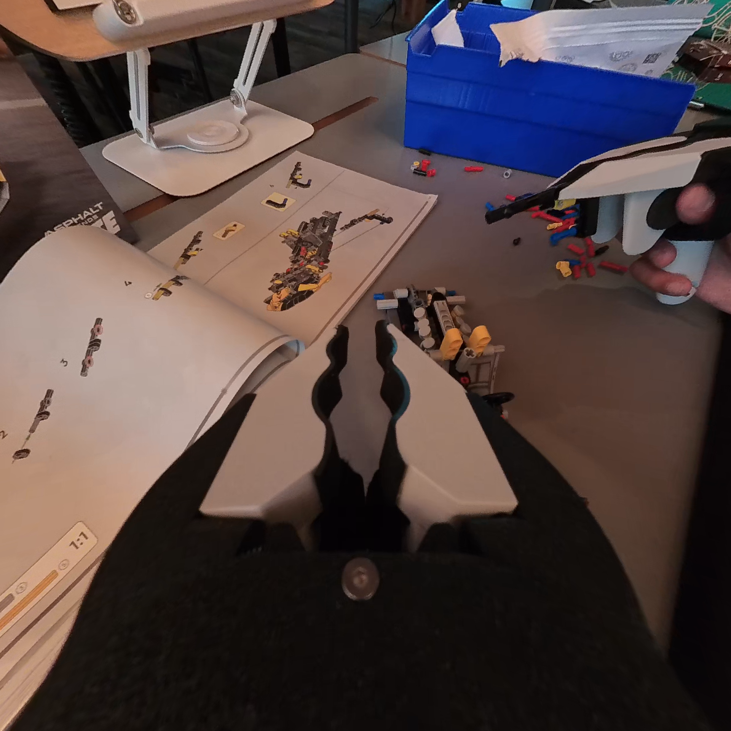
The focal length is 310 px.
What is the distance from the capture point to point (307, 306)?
0.252 m

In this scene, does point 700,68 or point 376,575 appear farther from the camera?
point 700,68

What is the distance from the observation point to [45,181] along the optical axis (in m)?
0.218

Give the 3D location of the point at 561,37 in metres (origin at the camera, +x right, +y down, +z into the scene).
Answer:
(0.194, -0.325, 0.304)

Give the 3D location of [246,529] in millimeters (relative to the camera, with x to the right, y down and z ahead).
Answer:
(-23, 32, 60)

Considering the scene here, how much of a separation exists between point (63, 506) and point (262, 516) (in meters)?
0.187

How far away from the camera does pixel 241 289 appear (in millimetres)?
258

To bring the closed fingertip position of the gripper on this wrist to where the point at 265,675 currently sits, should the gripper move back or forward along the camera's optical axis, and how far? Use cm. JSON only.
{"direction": "back", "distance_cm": 11.2}

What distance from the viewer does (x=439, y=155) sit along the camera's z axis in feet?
1.319

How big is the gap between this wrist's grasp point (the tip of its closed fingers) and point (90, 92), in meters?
2.165

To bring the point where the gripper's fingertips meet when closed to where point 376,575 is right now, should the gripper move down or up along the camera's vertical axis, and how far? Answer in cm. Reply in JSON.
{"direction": "down", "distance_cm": 4.9}

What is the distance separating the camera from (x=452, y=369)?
0.609ft

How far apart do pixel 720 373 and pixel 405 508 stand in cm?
30.5

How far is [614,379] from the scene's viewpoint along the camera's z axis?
23.1cm

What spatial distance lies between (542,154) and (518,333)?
0.881ft

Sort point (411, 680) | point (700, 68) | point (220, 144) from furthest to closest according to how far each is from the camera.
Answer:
point (700, 68)
point (220, 144)
point (411, 680)

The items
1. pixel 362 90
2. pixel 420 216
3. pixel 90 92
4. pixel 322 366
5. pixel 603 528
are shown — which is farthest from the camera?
pixel 90 92

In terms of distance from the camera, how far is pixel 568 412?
8.49 inches

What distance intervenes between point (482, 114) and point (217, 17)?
274mm

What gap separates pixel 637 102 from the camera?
0.990ft

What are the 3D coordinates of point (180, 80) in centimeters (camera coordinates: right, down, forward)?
(-111.6, -171.9, 184.7)

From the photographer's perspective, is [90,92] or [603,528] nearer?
[603,528]

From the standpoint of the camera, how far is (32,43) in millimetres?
199

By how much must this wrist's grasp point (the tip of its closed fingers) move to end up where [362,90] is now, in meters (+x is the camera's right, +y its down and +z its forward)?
(-0.005, -0.438, 0.352)

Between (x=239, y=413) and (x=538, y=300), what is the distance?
274 mm

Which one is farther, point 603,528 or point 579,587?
point 603,528

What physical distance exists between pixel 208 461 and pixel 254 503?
1.8 centimetres
